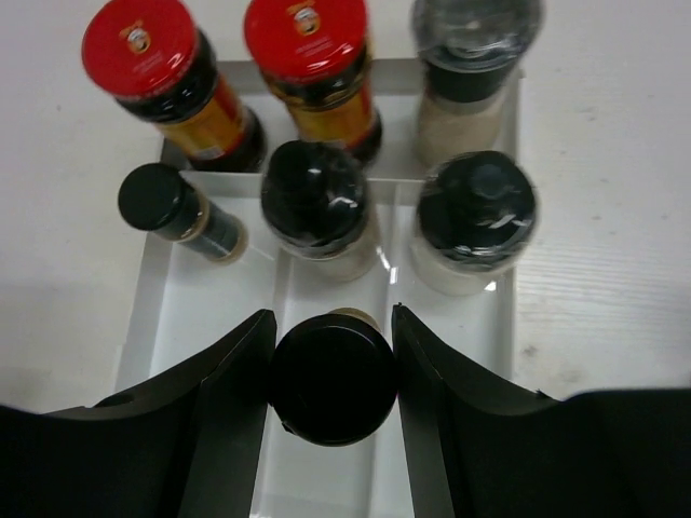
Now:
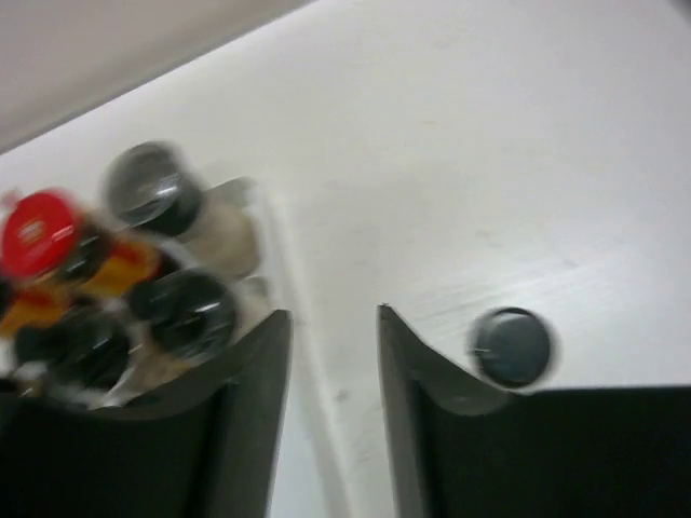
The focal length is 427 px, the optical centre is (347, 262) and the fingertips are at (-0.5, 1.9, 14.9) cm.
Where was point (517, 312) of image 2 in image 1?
out of view
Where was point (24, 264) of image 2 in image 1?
[294, 60]
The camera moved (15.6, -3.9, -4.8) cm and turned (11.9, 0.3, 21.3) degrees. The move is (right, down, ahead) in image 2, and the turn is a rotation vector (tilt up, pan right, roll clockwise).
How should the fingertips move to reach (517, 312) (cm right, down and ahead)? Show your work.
Match in image 1: out of view, so can't triangulate
Depth ≈ 21.8 cm
Right of the camera = (x - centre x) × depth / focal length = (517 - 347) × 21.8 / 427 = 8.7 cm
Down from the camera = (y - centre y) × depth / focal length = (312 - 262) × 21.8 / 427 = 2.6 cm
From the fingertips = (right, down, depth) - fingertips = (8.7, 2.6, 21.8) - (-0.5, 1.9, 14.9) = (9.2, 0.7, 6.9) cm
Would closing now pinch that exact spot? no
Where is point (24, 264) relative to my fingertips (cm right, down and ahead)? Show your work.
Match in image 1: (294, 60)
Lens distortion: small
Corrected for the turn = (294, 60) rotated by (-11.9, -0.3, -21.3) degrees = (246, 189)
Shift in x = 246 - 24 = 222 px
Pixels from centre = 246 - 347 = -101 px
Depth = (focal length × move right - pixels from centre × move ahead) / shift = (427 × 15.6 - (-101) × (-4.8)) / 222 = (6661.2 - 484.8) / 222 = 6176.4 / 222 = 27.8 cm
Right of the camera ≈ -21.4 cm
Down from the camera ≈ 0.1 cm
From the fingertips = (right, down, depth) - fingertips = (-21.4, 0.1, 27.8) - (-0.5, 1.9, 14.9) = (-20.9, -1.8, 12.9) cm
Would closing now pinch that exact spot? no
